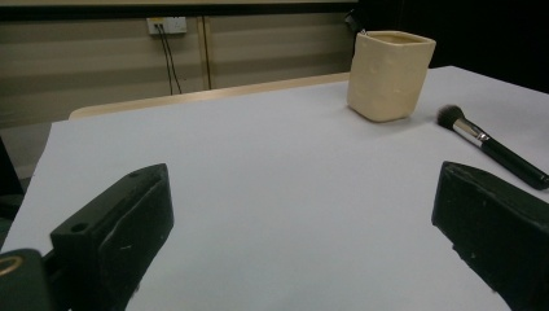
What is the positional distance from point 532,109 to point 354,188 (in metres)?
0.400

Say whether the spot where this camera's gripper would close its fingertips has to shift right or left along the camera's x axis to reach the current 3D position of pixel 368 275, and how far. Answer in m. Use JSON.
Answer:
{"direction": "right", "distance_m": 0.057}

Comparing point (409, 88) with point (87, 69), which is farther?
point (87, 69)

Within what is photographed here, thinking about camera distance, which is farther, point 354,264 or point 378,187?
point 378,187

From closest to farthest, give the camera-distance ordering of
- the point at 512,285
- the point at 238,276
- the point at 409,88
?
the point at 512,285, the point at 238,276, the point at 409,88

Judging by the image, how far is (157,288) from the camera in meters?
0.187

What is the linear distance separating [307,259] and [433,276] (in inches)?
3.55

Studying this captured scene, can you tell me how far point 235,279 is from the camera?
19.5 centimetres

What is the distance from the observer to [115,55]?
1.275 m

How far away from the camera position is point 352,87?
0.411m

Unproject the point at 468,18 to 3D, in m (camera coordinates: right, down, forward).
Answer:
(0.689, -0.489, 0.994)

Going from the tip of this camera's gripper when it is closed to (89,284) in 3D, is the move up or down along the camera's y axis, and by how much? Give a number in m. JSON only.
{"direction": "down", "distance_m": 0.020}

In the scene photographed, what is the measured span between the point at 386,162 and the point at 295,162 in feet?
0.339

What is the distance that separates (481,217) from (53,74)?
1.565m

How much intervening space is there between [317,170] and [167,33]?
4.245ft

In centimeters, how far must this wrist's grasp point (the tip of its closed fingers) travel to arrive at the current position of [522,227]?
6.9

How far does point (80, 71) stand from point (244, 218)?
1.380m

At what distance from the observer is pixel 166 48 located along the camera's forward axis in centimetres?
135.8

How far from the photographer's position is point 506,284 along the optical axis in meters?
0.069

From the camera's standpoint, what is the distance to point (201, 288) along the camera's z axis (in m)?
0.189

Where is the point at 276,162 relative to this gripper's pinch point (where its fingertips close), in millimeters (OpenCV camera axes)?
(-8, 0, 199)

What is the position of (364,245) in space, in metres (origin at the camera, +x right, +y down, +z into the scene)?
(0.071, 0.071, 0.221)

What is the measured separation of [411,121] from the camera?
0.408m

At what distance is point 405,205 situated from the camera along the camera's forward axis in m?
0.260

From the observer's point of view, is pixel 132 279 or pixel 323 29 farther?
pixel 323 29

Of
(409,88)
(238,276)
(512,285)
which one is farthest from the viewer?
(409,88)

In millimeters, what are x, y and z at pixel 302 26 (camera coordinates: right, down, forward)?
(158, -749, 1624)
